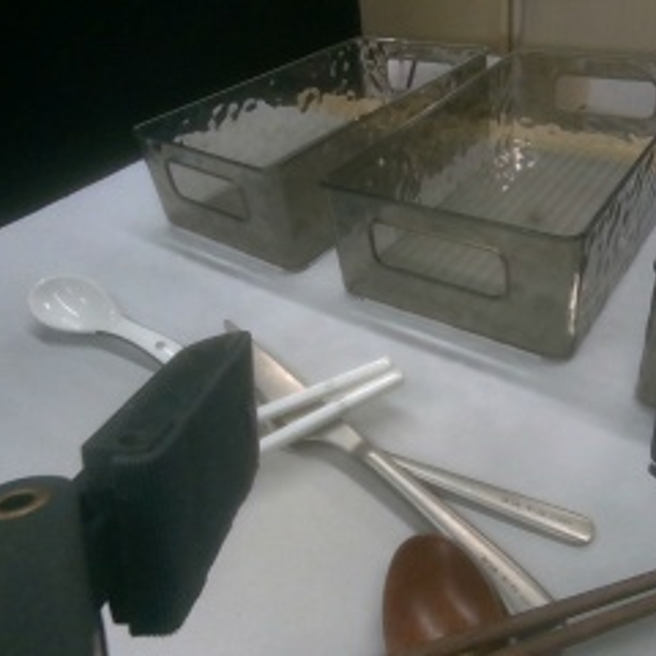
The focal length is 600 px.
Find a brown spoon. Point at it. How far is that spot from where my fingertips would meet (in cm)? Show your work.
Where the fingertips would meet: at (448, 363), depth ~ 11.2 cm
Brown spoon: at (438, 599), depth ~ 20.4 cm
Forward = object depth - fingertip depth = 20.4 - 11.2 = 9.2 cm
Right of the fingertips ~ 0.4 cm
Down from the fingertips ~ 8.7 cm
Straight-line distance = sqrt(forward**2 + right**2 + down**2) = sqrt(9.2**2 + 0.4**2 + 8.7**2) = 12.7 cm
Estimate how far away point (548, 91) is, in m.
0.486
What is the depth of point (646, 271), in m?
0.362
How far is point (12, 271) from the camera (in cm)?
44.6
